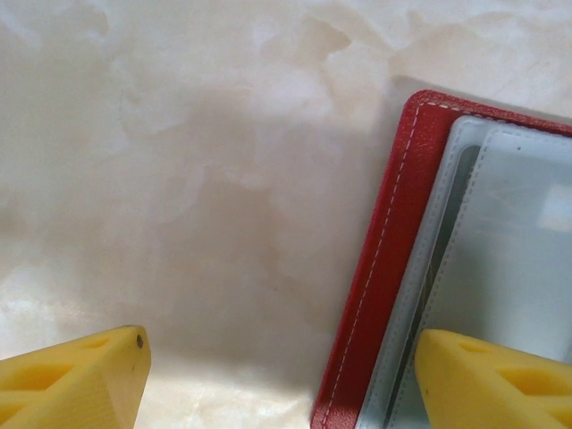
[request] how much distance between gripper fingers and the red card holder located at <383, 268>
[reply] The straight-line distance between the gripper tips and the red card holder located at <383, 268> is 34 millimeters.
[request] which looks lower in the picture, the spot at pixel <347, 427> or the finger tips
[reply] In the picture, the spot at pixel <347, 427> appears lower than the finger tips.
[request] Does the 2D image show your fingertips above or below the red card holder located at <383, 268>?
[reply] In the 2D image, the fingertips are below the red card holder located at <383, 268>.
